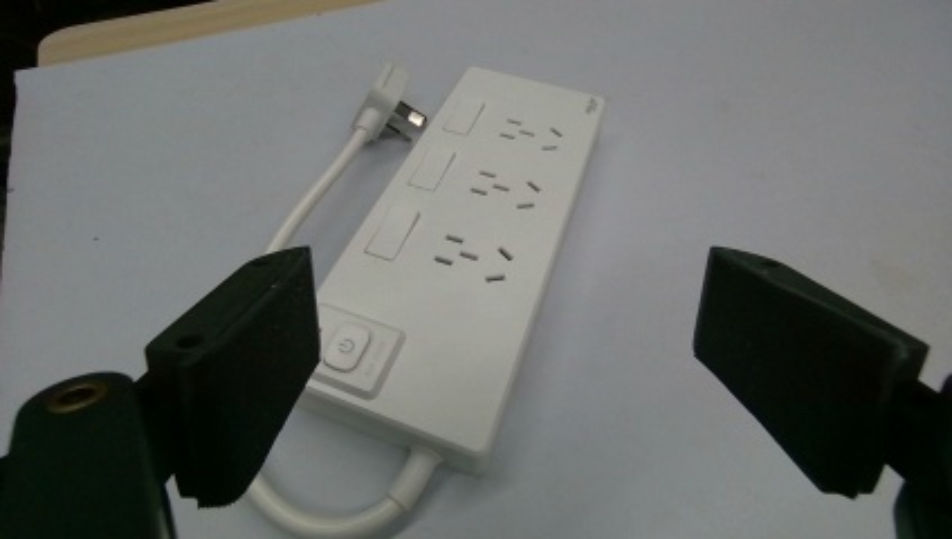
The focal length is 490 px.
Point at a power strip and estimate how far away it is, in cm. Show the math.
Location: (432, 290)
Opposite edges: (361, 227), (544, 288)
Apparent span = √((544 − 361)² + (288 − 227)²) = 193 px
True span ≈ 8.4 cm
Distance from the camera = focal length × true span / apparent span = 490 × 8.4 / 193 = 21.3 cm
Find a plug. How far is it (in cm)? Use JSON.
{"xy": [385, 111], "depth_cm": 26.2}
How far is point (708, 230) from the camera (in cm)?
25.2
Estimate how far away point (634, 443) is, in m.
0.19
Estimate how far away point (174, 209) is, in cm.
25.0
